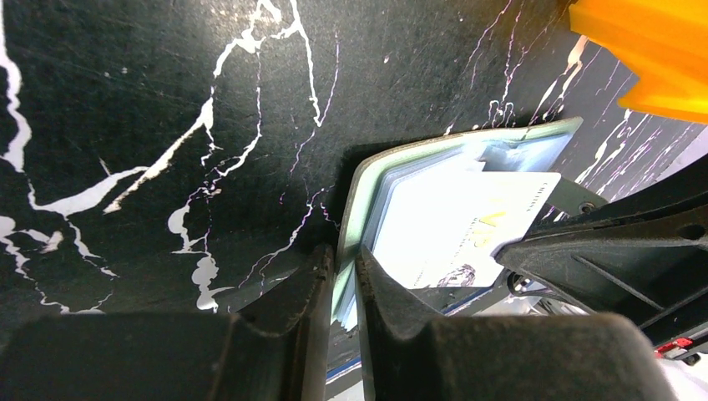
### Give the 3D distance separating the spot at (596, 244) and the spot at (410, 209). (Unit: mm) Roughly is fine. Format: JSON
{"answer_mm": 102}

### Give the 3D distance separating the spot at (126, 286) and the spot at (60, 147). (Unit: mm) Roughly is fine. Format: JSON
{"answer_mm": 48}

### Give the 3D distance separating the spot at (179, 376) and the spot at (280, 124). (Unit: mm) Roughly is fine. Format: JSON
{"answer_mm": 76}

